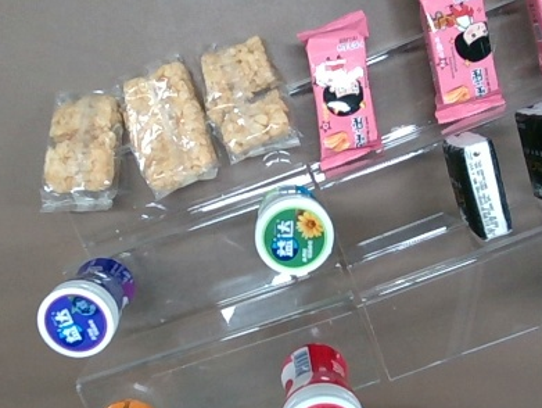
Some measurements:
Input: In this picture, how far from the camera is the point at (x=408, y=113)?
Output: 0.520 m
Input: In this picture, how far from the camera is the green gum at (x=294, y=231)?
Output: 0.368 m
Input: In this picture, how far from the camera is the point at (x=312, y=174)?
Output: 0.516 m
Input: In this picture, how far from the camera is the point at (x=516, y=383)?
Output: 0.570 m
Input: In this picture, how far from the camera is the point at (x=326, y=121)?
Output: 0.461 m
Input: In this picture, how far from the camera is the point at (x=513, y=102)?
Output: 0.499 m
